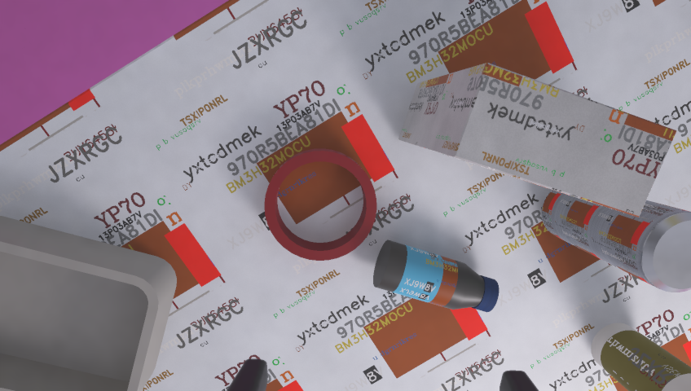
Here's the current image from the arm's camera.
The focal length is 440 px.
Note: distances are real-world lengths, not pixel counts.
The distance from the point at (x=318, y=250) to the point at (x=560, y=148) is 20.9 centimetres.
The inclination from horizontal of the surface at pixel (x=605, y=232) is 90 degrees.
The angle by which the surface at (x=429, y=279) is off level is 11 degrees.
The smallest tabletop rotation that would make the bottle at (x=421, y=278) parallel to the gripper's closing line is 17 degrees.
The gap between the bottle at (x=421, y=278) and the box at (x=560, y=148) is 8.4 centimetres.
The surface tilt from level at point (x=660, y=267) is 0 degrees.
